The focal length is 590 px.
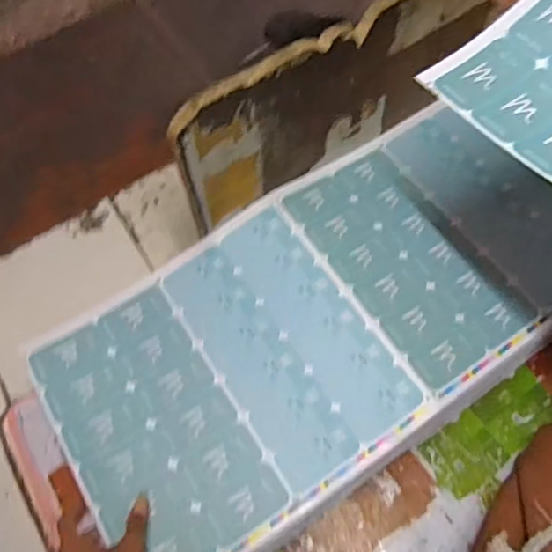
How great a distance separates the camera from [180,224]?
1118 millimetres

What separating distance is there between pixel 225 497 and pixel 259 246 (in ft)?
1.044

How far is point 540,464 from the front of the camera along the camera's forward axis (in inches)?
27.39

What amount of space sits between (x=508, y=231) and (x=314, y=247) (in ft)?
0.886

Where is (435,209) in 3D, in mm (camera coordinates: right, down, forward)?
(231, -98, 852)

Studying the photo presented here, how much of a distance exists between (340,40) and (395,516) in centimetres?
59.6

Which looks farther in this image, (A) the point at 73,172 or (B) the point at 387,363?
(A) the point at 73,172

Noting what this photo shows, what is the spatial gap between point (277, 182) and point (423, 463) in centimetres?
42.4

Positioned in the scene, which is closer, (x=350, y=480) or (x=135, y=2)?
(x=350, y=480)

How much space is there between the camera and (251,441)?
2.375 feet

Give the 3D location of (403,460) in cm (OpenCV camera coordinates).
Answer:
(16.8, 23.9, 80.0)

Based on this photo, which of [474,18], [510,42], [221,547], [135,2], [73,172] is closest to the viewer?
[510,42]

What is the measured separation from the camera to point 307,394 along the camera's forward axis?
738 millimetres

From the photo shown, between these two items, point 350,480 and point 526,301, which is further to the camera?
point 526,301

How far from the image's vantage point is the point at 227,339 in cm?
77.9

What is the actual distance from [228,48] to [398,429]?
992 millimetres

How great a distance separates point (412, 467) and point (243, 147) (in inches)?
18.46

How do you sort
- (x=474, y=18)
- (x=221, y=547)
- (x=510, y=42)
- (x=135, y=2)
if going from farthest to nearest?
(x=135, y=2) → (x=474, y=18) → (x=221, y=547) → (x=510, y=42)

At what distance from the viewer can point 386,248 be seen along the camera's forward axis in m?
0.818

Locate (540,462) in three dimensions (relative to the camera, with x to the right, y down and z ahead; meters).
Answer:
(0.303, 0.210, 0.699)

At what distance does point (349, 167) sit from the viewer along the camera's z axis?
0.874m

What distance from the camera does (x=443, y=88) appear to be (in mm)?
595

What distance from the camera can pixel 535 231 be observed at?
2.676ft
